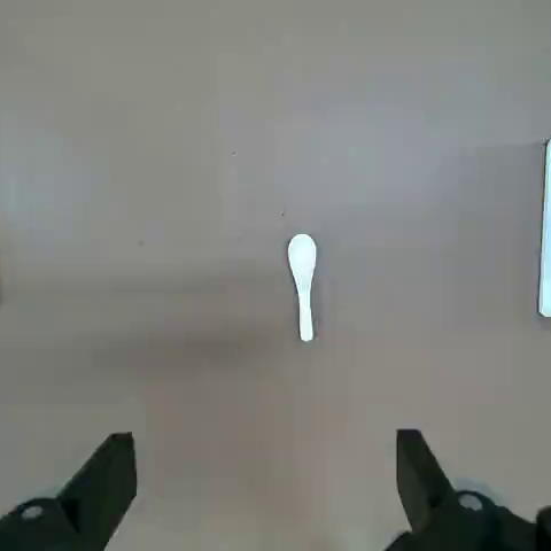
Operator: How far should you strafe to line up with the loose spoon in cm?
Robot: right 2
Operator: Estimate the camera's range to the loose spoon. Report lengths in cm. Leave out the unit.
Robot: 59
